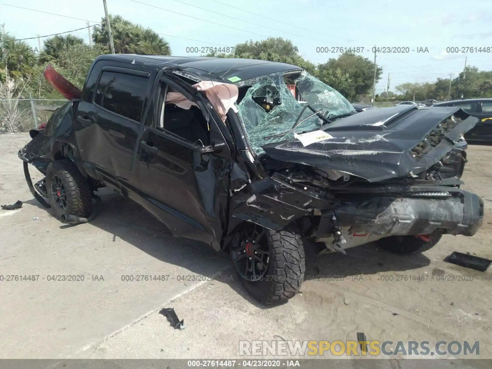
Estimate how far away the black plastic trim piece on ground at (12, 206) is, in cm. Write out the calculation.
Edges: (1, 209), (22, 202)
Physical size ≈ 33.3 cm
Size in the image = √((22 − 1)² + (209 − 202)²) = 22 px
Focal length ≈ 400 px
Depth = focal length × physical size ÷ size in the image = 400 × 33.3 ÷ 22 = 605.5 cm
